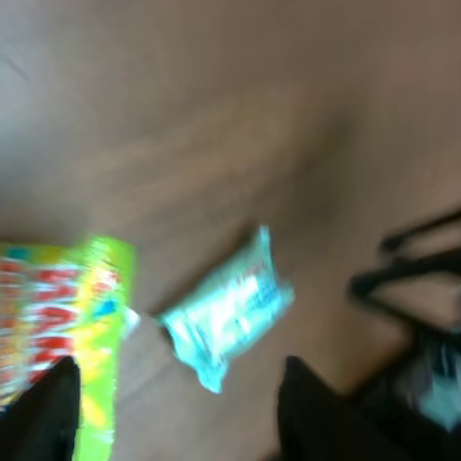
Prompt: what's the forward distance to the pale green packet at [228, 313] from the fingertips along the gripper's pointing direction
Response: Around 0.204 m to go.

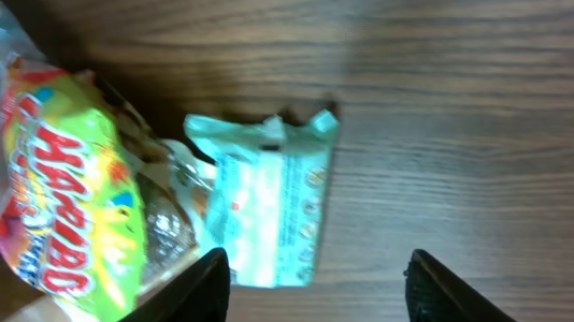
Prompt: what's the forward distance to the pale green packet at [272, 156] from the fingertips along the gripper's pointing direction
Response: Around 0.086 m to go.

